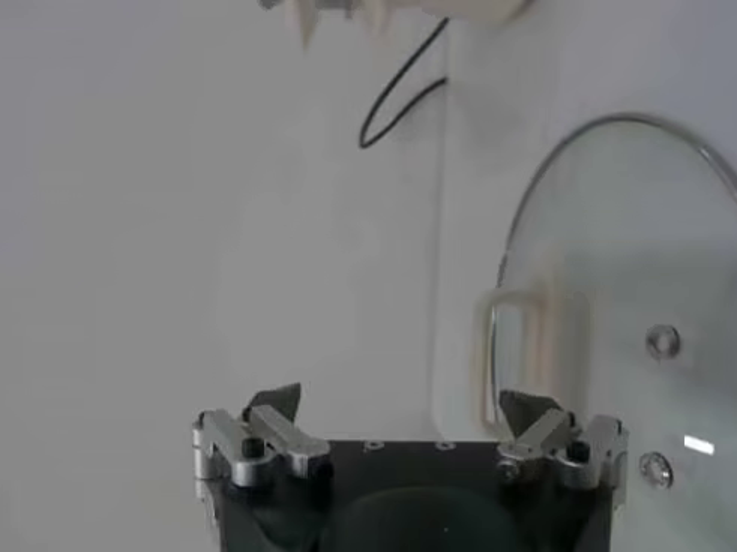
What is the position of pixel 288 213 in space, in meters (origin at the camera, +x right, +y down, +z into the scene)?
(-0.104, -0.082, 0.651)

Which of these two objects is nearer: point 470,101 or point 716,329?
point 716,329

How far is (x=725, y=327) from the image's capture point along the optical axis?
0.627 feet

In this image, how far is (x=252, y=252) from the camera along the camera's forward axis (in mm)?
651

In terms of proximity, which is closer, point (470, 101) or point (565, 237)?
point (565, 237)

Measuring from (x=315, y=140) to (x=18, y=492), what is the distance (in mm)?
604

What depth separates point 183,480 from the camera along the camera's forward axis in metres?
0.66

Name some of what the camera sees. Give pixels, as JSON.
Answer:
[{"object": "glass lid", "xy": [703, 255]}]

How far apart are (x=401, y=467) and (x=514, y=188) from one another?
314mm

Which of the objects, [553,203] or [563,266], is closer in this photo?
[563,266]

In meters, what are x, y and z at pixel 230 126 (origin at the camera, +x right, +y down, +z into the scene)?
(-0.179, -0.193, 0.642)

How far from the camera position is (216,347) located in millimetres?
653

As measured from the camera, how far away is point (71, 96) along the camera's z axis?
2.071ft

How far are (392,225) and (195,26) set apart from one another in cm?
36.0

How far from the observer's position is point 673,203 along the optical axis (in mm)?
222

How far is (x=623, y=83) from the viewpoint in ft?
0.88

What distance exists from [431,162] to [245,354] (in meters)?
0.36

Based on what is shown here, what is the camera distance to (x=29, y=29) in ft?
2.05
